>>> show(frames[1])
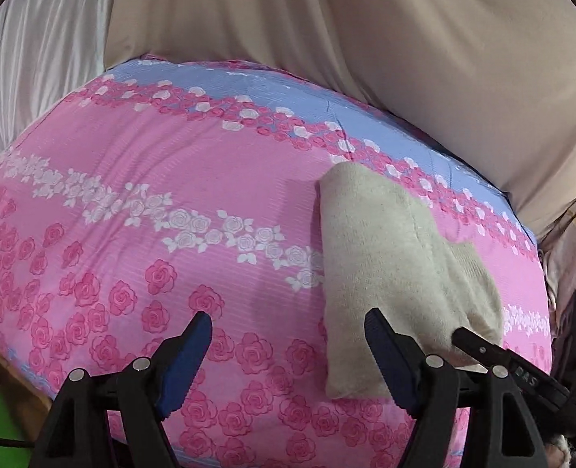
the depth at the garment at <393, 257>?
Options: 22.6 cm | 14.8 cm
22.6 cm
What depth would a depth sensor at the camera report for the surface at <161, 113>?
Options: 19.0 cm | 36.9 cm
36.9 cm
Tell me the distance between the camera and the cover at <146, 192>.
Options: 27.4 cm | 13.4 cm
27.4 cm
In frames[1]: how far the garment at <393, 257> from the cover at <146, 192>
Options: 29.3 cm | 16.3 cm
29.3 cm
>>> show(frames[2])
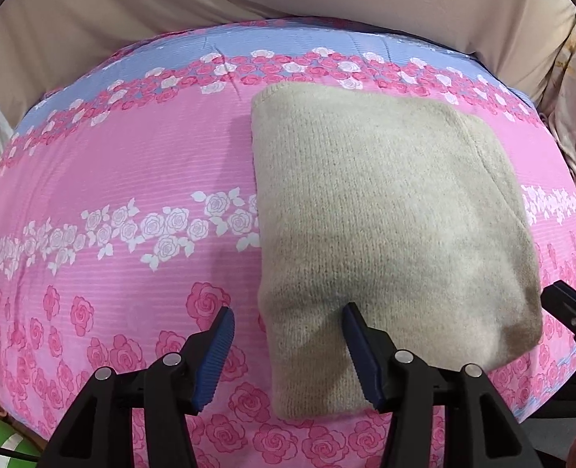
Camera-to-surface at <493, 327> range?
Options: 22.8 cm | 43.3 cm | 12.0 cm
12.0 cm
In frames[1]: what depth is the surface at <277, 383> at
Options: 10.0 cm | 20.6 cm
20.6 cm
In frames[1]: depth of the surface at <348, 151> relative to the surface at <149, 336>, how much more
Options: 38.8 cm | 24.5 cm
24.5 cm
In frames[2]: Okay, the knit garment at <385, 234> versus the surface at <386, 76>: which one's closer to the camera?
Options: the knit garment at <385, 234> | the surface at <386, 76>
the knit garment at <385, 234>
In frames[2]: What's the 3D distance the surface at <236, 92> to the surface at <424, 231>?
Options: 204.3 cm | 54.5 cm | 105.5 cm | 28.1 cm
28.1 cm
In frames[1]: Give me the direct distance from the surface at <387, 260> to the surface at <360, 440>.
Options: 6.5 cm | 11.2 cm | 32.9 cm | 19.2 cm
19.2 cm
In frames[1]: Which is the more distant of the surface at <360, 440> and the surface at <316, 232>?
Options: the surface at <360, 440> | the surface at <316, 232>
the surface at <316, 232>
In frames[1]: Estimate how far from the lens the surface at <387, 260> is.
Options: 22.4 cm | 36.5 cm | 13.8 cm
22.4 cm
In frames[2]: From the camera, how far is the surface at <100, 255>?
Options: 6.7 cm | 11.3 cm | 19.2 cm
19.2 cm
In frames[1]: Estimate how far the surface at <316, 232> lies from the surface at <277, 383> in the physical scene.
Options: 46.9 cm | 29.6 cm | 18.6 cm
18.6 cm
